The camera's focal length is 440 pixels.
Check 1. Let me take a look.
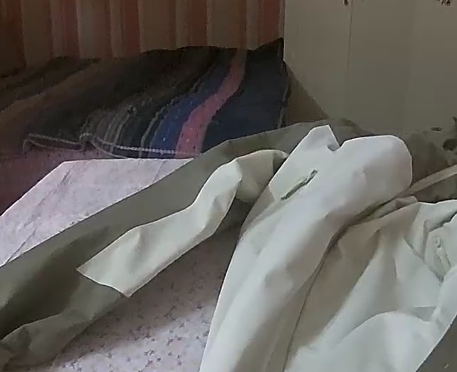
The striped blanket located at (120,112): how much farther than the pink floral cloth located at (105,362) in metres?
1.34
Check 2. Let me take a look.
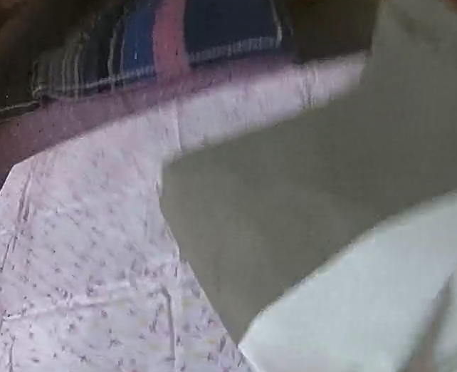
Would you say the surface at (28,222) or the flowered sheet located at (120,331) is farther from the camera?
surface at (28,222)
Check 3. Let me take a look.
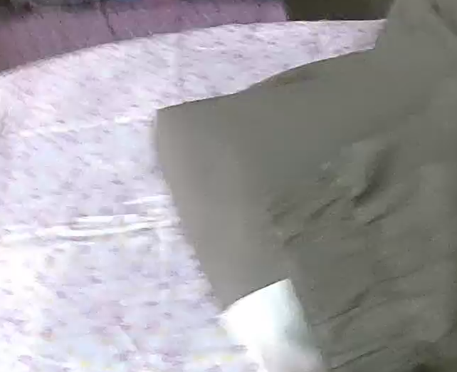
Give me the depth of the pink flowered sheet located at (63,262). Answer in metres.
0.22
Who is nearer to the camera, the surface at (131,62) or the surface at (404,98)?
surface at (404,98)
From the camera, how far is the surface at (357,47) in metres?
0.31
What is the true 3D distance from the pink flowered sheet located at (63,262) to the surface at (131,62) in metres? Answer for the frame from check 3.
0.17
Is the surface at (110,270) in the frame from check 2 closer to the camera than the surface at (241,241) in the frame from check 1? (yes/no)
yes
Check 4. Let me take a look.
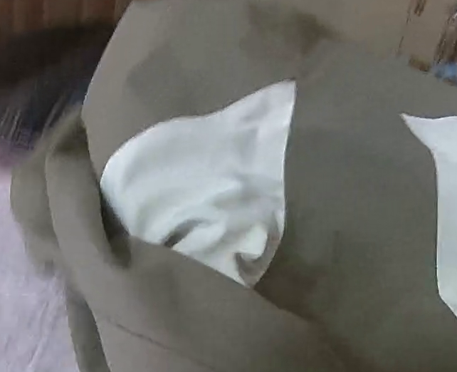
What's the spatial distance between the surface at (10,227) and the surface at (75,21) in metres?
3.02
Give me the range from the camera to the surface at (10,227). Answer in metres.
0.36
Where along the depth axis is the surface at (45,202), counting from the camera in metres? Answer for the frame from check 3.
0.25
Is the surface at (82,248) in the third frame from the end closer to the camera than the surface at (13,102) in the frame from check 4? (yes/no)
yes
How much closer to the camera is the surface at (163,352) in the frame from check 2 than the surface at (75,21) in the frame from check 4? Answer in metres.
2.74
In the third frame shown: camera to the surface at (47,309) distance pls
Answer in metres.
0.21
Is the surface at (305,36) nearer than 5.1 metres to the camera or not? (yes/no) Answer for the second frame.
yes
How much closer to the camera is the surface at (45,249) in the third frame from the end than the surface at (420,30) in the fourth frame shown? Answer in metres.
2.21
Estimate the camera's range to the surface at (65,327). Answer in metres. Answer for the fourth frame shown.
0.27
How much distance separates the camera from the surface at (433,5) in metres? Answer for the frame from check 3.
0.25
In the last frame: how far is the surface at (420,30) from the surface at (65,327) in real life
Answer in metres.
2.82
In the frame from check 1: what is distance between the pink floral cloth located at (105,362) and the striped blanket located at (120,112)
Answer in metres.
1.44
